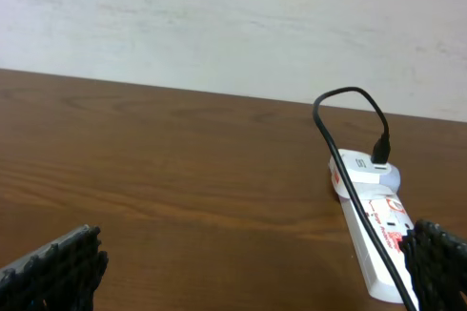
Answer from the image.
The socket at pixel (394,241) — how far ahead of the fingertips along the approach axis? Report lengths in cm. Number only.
15.8

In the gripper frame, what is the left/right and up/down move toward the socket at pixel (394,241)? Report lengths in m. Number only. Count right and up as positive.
(0.141, -0.140)

